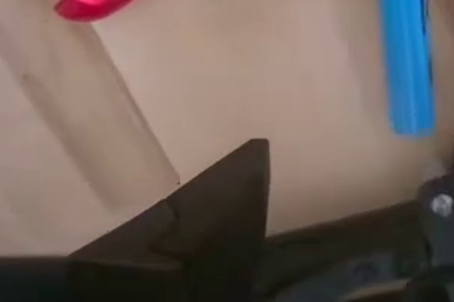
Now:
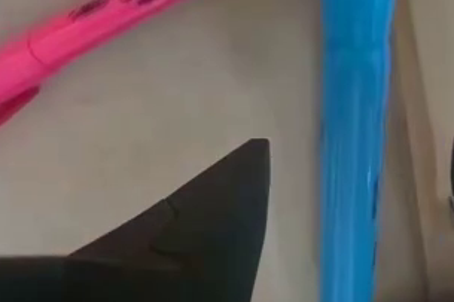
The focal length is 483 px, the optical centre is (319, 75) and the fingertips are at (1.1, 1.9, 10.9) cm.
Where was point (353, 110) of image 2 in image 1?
out of view
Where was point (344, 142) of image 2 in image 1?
out of view
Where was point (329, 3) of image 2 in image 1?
out of view
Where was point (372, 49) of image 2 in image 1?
out of view
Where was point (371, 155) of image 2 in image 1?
out of view
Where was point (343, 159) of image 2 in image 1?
out of view
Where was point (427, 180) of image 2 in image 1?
out of view
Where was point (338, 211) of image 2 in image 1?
[395, 25]
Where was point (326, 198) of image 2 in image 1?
[385, 17]
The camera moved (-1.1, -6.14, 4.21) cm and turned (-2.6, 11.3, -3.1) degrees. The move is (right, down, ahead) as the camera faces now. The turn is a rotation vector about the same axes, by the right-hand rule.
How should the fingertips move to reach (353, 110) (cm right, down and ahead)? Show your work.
Match in image 1: out of view, so can't triangulate
Depth ≈ 11.6 cm
Right of the camera = (x − centre x) × depth / focal length = (353 − 319) × 11.6 / 483 = 0.8 cm
Down from the camera = (y − centre y) × depth / focal length = (110 − 75) × 11.6 / 483 = 0.8 cm
Offset = (right, down, depth) − fingertips = (0.8, 0.8, 11.6) − (1.1, 1.9, 10.9) = (-0.3, -1.1, 0.7) cm
Would the fingertips close on that exact spot? maybe
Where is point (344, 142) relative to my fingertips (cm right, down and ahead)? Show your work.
Match in image 1: out of view, so can't triangulate
Depth ≈ 12.1 cm
Right of the camera = (x − centre x) × depth / focal length = (344 − 319) × 12.1 / 483 = 0.6 cm
Down from the camera = (y − centre y) × depth / focal length = (142 − 75) × 12.1 / 483 = 1.7 cm
Offset = (right, down, depth) − fingertips = (0.6, 1.7, 12.1) − (1.1, 1.9, 10.9) = (-0.5, -0.2, 1.2) cm
Would the fingertips close on that exact spot? maybe
